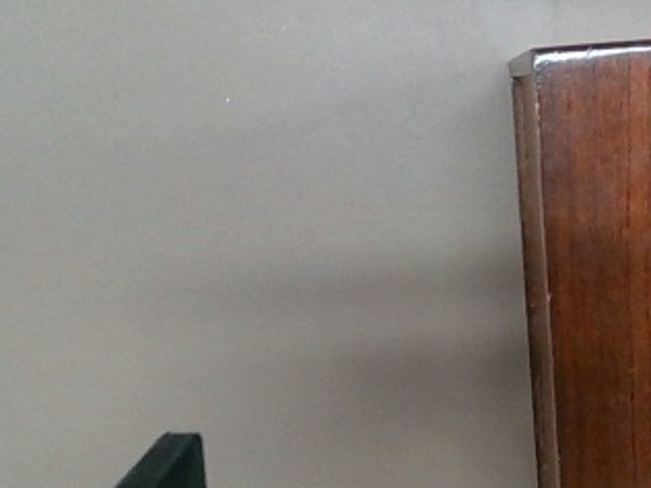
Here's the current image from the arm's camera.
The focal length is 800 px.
What is the distance between the camera and pixel (507, 449) in cm? A rough figure will do. Don't use digits.
sixty centimetres
I want to know how far pixel (524, 421) is from the camera. In cm, please. A rough figure will do. Don't use digits.
fifty-nine centimetres
What distance is there between pixel (524, 421) and pixel (614, 99) in cm? A rough figure will do. Don't use digits.
thirty-two centimetres
what depth is pixel (244, 79) at
In cm, please. A rough figure will do. Don't use digits.
fifty-seven centimetres
Compare the depth of pixel (614, 99) and pixel (340, 157). Which is farther?
pixel (340, 157)
Tell me the distance from the viewpoint to pixel (58, 349). In cm, please. A rough figure will do. Don't use digits.
sixty-four centimetres
At what distance from the camera does pixel (151, 132) appear in cm? A rough figure will do. Don't use digits.
fifty-nine centimetres
Find the distance between pixel (244, 79) and pixel (58, 349). In cm, please. A rough figure will do. Don't use digits.
twenty-five centimetres
